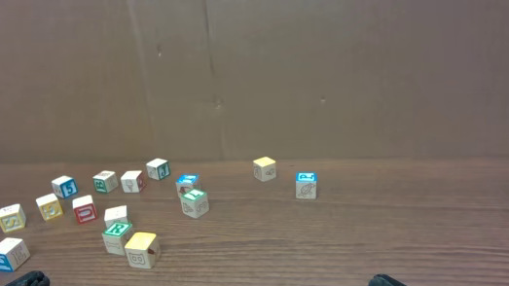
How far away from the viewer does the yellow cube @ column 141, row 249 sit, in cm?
Around 37.0cm.
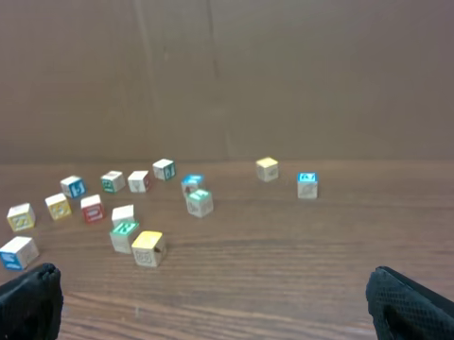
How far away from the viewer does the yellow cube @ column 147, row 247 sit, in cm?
Around 37.0cm.
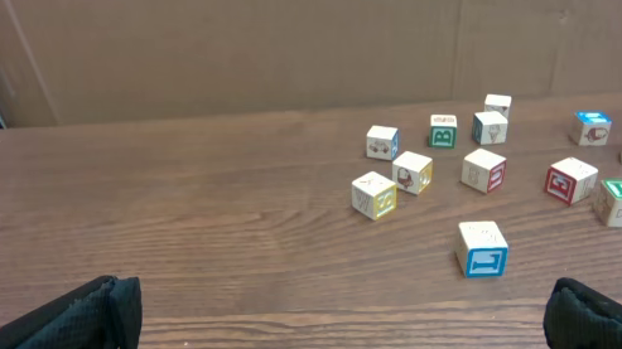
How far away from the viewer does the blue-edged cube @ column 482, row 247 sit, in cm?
Around 30.4cm.
